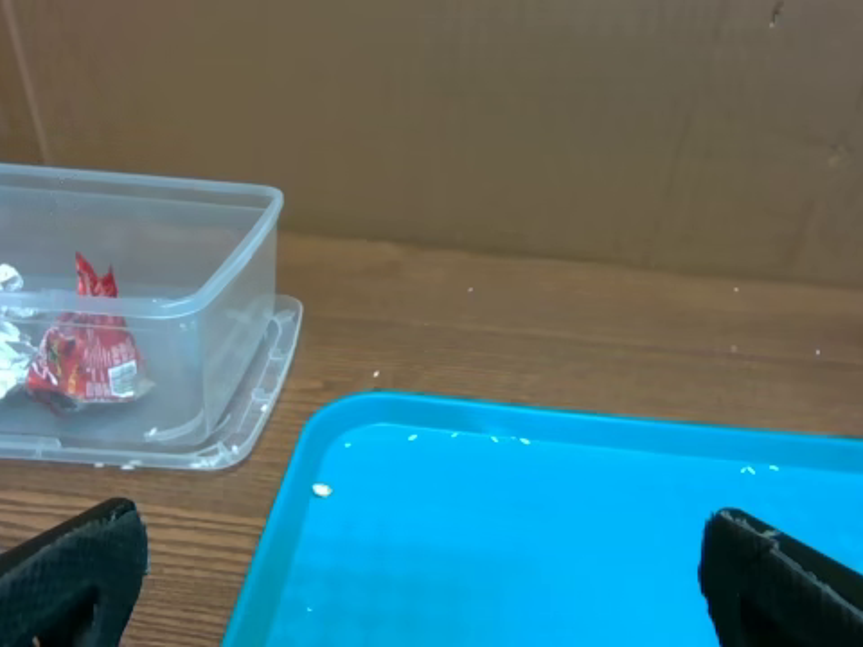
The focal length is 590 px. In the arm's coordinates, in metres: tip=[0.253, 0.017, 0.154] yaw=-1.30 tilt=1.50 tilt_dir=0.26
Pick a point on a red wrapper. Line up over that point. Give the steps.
Red wrapper: at (87, 371)
Going straight down, the gripper lands: below the picture
Error right in the picture ≈ -0.163 m
Error up in the picture ≈ 0.178 m
Picture right, in the arm's axes = (cos(yaw), sin(yaw)) = (cos(-1.30), sin(-1.30)) = (0.267, -0.964)
Picture up, in the arm's axes = (-sin(yaw), cos(yaw)) = (0.964, 0.267)
Move = error right * picture right + error up * picture up = -0.163 * (0.267, -0.964) + 0.178 * (0.964, 0.267) = (0.128, 0.205) m
New position = tip + move = (0.253, 0.017) + (0.128, 0.205) = (0.381, 0.222) m
Length of the move = sqrt(0.128^2 + 0.205^2) = 0.242 m
Lined up to begin with (within 0.02 m)? 0.242 >= 0.02, so no
